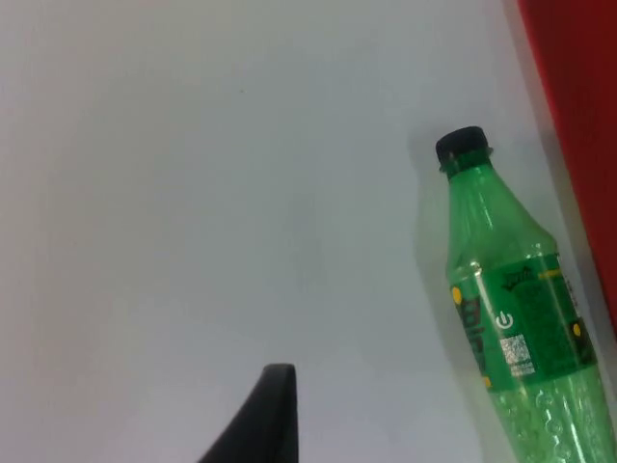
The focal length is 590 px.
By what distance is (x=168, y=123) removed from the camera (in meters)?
0.382

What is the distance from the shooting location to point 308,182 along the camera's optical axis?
0.371 meters

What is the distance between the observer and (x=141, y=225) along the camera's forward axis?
368 mm

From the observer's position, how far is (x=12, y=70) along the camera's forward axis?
0.394 meters

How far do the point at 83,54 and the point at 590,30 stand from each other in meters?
0.332

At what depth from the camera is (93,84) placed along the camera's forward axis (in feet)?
1.280

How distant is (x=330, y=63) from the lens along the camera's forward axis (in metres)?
0.388

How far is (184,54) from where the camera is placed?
393 millimetres

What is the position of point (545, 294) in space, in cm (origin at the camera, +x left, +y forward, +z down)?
(-11.5, 29.5, 2.6)

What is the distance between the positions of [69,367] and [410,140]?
0.813ft

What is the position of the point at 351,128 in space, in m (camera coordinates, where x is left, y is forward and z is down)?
(-0.025, 0.377, -0.072)

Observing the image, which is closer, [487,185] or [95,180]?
[487,185]

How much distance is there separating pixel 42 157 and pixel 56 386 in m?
0.143

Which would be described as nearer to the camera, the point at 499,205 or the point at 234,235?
the point at 499,205

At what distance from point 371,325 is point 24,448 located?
21.1cm

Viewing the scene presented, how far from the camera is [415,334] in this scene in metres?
0.348

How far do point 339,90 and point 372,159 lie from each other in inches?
2.04

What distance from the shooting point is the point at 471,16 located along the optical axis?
392 millimetres

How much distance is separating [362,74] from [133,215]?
0.171 metres

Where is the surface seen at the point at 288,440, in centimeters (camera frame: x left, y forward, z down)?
(0.4, 9.2, 3.1)
